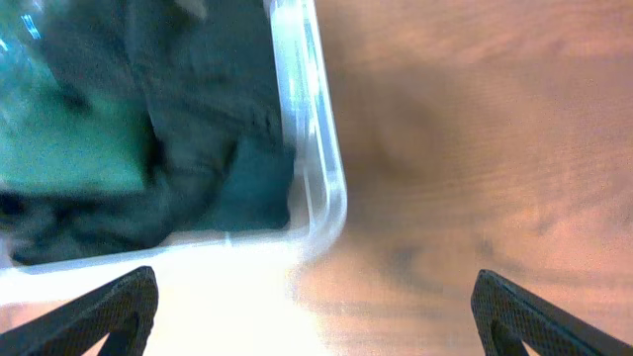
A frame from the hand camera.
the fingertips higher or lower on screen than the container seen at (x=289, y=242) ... lower
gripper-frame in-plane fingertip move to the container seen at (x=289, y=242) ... 2 centimeters to the left and 10 centimeters down
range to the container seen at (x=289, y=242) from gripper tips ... 19 centimeters
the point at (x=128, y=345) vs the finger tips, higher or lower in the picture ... lower
